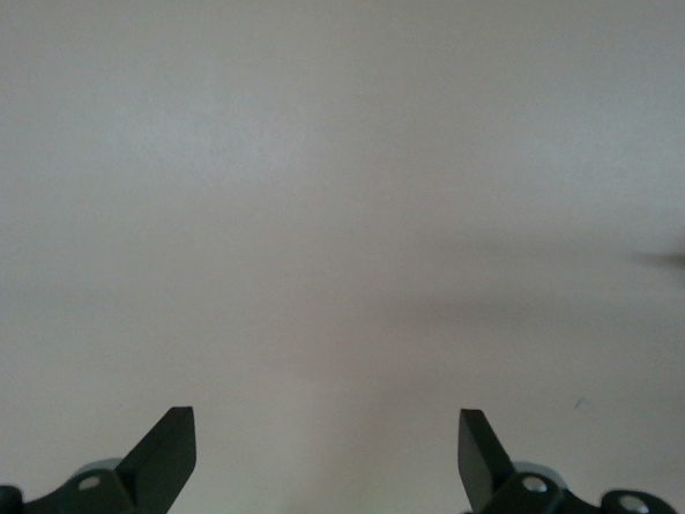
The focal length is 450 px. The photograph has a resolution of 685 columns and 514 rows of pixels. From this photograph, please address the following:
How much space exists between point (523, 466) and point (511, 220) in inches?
14.54

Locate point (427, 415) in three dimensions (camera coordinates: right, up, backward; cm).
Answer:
(12.7, -23.4, -65.3)

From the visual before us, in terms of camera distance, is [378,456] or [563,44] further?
[378,456]

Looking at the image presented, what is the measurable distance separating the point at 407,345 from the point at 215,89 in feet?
1.42

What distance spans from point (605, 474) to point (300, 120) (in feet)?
2.25

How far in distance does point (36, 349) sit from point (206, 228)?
12.43 inches

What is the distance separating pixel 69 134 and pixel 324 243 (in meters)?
0.37

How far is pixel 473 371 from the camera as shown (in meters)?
0.64

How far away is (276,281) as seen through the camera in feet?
2.06

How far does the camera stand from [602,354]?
2.061ft

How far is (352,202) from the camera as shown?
1.985 ft

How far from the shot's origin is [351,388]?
65.1 centimetres

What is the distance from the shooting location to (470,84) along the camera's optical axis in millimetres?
574

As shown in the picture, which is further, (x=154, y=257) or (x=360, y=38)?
(x=154, y=257)

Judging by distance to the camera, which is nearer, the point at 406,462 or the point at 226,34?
the point at 226,34

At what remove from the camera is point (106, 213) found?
0.62m

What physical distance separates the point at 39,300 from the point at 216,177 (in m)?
0.32

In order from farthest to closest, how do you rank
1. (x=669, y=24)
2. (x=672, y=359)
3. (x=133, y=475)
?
(x=672, y=359) > (x=669, y=24) > (x=133, y=475)

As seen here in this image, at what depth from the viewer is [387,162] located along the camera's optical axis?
0.59m

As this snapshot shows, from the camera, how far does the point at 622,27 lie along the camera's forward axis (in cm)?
55.5

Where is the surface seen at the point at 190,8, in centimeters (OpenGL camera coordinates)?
(-19.2, 31.3, -57.1)

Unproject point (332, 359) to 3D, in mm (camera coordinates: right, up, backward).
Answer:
(-15, -148, -644)

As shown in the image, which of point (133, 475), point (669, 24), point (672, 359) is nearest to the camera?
point (133, 475)
